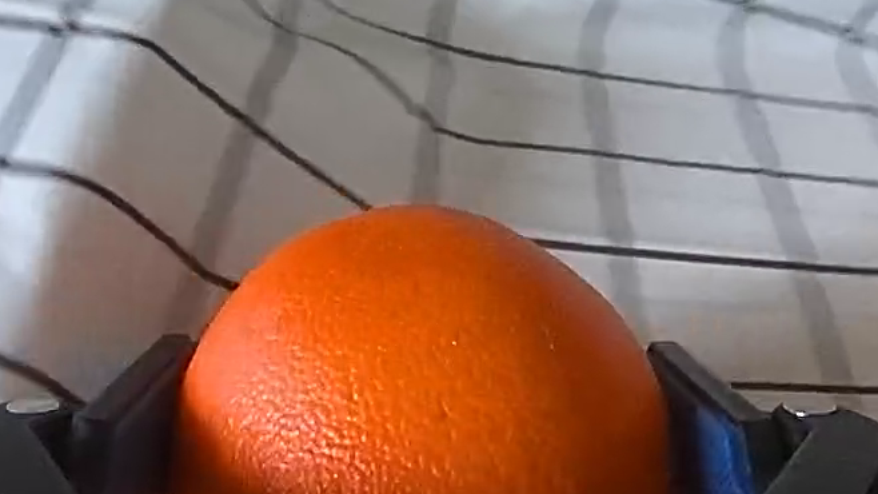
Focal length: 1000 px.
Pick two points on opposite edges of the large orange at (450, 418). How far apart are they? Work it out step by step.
Actual size ~ 5.9 cm
Opposite edges: (179, 408), (664, 427)
Size in the image = sqrt((664 - 179)**2 + (427 - 408)**2) = 485 px
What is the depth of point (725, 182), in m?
0.26
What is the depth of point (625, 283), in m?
0.22
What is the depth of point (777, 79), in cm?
30.3
